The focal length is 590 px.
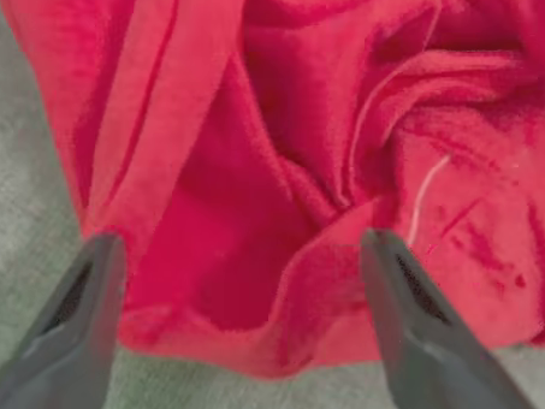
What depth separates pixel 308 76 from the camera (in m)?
0.145

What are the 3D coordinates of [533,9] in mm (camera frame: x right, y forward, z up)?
(72, 162, 54)

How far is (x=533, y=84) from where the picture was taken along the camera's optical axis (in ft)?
0.572

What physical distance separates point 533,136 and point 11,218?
5.79 inches

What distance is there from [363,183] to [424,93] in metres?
0.030

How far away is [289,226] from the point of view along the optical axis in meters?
0.144

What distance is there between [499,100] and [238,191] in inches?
3.39

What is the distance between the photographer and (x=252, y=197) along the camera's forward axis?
0.462 ft

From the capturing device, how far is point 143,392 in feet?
0.476

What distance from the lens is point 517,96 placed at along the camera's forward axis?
0.575ft

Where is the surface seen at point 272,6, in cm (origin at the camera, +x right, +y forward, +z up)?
(0.0, 14.7, 5.0)

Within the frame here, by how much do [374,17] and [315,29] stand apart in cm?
1.7

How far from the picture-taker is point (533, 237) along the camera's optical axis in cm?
16.6

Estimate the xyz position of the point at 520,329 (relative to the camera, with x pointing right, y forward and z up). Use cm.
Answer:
(6.6, 16.2, -3.3)

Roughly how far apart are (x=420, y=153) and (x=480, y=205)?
0.021 m

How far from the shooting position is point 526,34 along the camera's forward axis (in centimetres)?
16.4

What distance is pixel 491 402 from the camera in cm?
7.2

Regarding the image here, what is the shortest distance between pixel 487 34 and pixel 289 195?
8.1 centimetres
